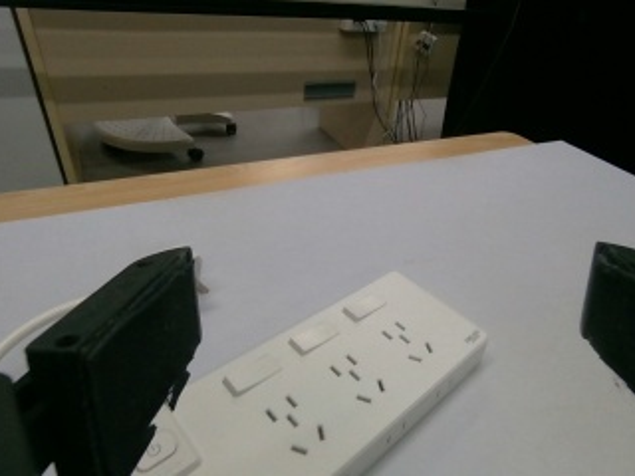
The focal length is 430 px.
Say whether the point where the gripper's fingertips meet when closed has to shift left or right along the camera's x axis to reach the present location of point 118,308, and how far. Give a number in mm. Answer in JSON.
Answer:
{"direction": "left", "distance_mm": 49}

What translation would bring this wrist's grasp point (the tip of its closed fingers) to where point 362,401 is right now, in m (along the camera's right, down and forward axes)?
(0.007, 0.080, 0.116)

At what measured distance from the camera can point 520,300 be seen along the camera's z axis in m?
0.34

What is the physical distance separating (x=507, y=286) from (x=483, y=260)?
0.04 meters

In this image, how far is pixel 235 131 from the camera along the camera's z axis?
2.19 m

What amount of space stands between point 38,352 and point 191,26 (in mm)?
1448

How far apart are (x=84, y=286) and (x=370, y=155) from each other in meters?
0.40

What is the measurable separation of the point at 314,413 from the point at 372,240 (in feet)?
0.67

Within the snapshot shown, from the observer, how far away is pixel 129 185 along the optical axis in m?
0.49

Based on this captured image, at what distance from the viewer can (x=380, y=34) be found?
5.067ft

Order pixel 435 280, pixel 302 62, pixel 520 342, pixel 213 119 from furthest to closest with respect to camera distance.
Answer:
1. pixel 213 119
2. pixel 302 62
3. pixel 435 280
4. pixel 520 342

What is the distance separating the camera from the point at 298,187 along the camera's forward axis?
47.1 cm

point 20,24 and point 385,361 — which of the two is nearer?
point 385,361

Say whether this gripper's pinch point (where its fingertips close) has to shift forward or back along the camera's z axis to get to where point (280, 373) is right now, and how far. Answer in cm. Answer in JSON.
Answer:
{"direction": "forward", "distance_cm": 12.8}

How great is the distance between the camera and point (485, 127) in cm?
145.1

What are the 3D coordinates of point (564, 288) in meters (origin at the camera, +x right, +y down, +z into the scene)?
(0.213, 0.044, 0.357)

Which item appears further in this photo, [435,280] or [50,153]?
[50,153]

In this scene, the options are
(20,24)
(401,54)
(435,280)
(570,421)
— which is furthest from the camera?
(401,54)

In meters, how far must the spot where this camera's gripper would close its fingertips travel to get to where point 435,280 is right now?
0.26

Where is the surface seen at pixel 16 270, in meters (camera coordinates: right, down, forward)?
(-0.224, 0.025, 0.335)

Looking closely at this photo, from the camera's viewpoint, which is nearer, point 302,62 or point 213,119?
point 302,62

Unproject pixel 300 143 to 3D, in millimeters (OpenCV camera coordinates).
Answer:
(-79, -464, 2133)

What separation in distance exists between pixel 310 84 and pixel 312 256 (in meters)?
1.32

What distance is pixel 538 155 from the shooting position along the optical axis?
0.60 m

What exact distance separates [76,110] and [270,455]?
4.594ft

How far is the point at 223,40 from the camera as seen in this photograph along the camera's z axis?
53.83 inches

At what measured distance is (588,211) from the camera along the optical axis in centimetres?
47.7
